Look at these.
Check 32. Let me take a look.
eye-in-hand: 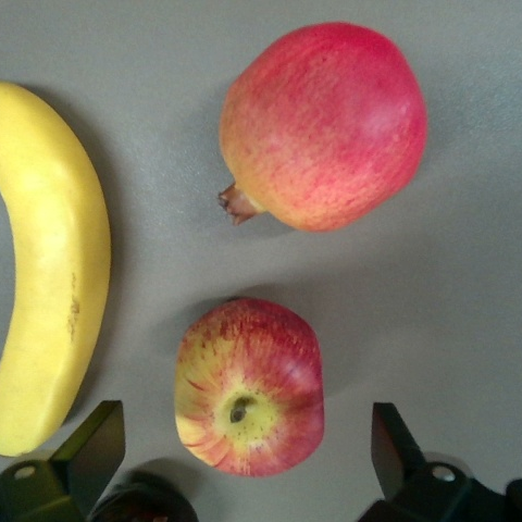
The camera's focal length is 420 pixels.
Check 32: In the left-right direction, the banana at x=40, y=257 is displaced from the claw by 0.09 m to the left.
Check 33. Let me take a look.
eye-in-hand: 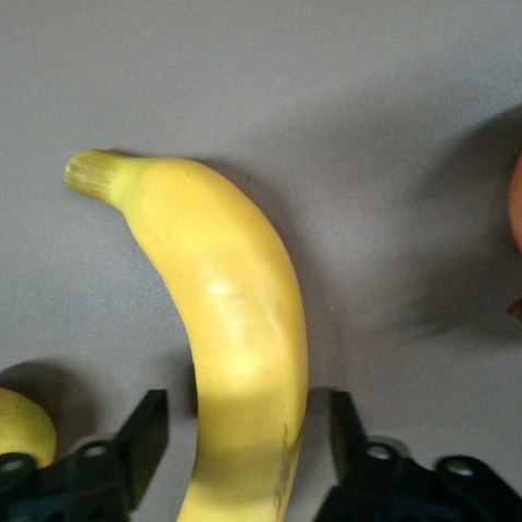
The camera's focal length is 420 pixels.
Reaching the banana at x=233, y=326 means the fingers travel 0.00 m to the left, 0.05 m up and 0.04 m back.
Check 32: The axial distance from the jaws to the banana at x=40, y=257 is 0.02 m.
